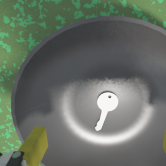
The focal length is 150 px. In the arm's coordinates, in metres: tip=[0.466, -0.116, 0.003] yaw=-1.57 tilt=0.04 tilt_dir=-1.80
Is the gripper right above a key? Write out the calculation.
Key: pixel (106, 106)
Spot straight below the gripper: (103, 109)
Error right in the picture ~ 0.003 m
Error up in the picture ~ 0.004 m
Picture right, in the arm's axes = (cos(yaw), sin(yaw)) = (cos(-1.57), sin(-1.57)) = (0.001, -1.000)
Picture up, in the arm's axes = (-sin(yaw), cos(yaw)) = (1.000, 0.001)
Move = error right * picture right + error up * picture up = 0.003 * (0.001, -1.000) + 0.004 * (1.000, 0.001) = (0.004, -0.003) m
Goal = tip + move = (0.466, -0.116) + (0.004, -0.003) = (0.470, -0.119) m
Distance to move = sqrt(0.004**2 + (-0.003)**2) = 0.005 m
Lined up (within 0.02 m)? 0.005 < 0.02, so yes
